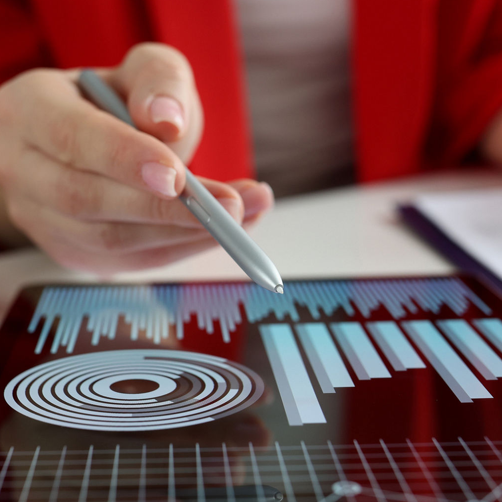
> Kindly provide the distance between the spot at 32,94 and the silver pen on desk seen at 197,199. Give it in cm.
~11 centimetres.
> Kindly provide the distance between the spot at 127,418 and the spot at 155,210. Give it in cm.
~11 centimetres.
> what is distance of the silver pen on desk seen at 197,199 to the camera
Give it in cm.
~45 centimetres.
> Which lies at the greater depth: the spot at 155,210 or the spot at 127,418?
The spot at 155,210.
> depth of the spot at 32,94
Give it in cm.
~50 centimetres.
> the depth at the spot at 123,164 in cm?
~45 centimetres.
